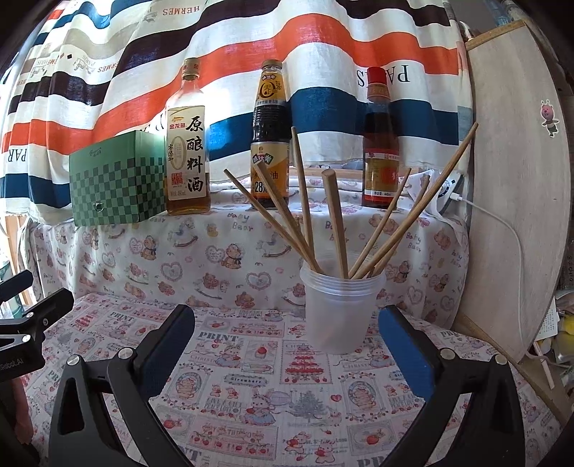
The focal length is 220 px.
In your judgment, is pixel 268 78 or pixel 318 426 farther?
pixel 268 78

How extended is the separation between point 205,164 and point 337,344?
0.974 feet

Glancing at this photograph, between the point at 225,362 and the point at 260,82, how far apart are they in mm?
387

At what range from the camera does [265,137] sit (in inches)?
11.43

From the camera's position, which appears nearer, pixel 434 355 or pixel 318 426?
pixel 434 355

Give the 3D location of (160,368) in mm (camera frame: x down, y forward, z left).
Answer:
(49, 66, 50)

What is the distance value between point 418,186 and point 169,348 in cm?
43.6

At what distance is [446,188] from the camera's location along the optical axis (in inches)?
12.20

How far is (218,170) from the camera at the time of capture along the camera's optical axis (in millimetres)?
350

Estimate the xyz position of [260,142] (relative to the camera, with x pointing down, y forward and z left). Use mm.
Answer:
(-144, 293, 38)

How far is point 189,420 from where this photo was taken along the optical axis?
0.134 metres

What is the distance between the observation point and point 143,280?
0.303 metres

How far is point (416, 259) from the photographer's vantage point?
0.306m

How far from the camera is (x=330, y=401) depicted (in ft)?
0.551

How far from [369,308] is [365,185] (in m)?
0.210

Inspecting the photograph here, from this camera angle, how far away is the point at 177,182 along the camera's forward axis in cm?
28.3

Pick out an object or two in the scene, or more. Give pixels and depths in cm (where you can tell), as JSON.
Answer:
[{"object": "wooden board", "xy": [517, 200]}, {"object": "red-capped bottle", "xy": [380, 143], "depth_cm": 30.5}, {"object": "clear plastic cup", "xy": [339, 312]}]

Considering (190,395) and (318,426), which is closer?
(318,426)
